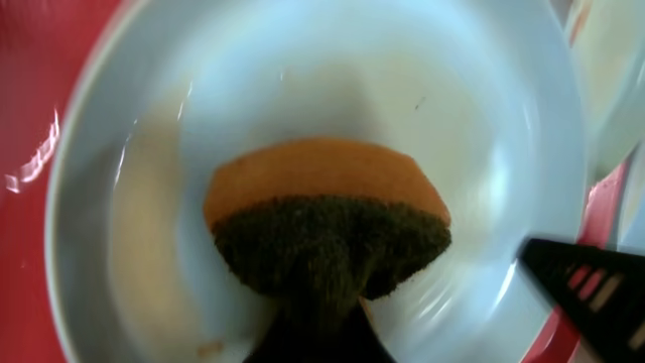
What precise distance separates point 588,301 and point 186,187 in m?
0.154

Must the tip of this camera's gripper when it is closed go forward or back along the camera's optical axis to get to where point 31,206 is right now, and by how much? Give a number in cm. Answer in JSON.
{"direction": "back", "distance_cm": 2.0}

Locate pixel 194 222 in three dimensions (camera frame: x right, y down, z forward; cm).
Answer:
(-3.6, 1.1, 9.2)

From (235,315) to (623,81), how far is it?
31.6 centimetres

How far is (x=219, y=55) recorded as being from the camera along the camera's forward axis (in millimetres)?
86

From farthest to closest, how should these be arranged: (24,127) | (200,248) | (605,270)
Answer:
(605,270)
(200,248)
(24,127)

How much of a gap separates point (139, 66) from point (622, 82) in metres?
0.322

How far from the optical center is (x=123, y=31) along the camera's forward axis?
0.075 m

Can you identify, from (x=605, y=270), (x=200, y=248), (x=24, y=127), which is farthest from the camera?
(x=605, y=270)

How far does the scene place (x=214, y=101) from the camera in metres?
0.089

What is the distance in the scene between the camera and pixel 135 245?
0.283 feet

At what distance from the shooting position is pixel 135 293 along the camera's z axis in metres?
0.088

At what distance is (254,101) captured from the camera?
0.093 metres

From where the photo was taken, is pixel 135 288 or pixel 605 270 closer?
pixel 135 288

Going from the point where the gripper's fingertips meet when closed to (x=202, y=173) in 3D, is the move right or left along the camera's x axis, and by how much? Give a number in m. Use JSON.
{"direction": "left", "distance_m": 0.033}

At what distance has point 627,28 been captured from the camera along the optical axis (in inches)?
9.04

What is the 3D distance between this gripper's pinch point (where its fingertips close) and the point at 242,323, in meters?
0.026

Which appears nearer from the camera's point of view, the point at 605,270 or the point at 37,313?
the point at 37,313

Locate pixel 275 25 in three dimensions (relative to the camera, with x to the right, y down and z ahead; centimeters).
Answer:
(-1.3, -4.3, 9.0)

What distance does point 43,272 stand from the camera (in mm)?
79

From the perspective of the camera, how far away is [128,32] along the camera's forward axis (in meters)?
0.075

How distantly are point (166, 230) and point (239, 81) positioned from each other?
0.046 meters

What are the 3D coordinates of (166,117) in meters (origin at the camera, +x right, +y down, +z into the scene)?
(-0.040, -0.017, 0.084)

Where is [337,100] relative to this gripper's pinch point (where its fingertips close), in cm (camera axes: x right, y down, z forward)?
(0.5, -5.9, 0.7)

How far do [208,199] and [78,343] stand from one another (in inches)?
1.92

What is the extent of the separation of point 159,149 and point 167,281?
3.7 centimetres

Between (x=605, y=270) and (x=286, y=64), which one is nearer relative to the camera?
(x=286, y=64)
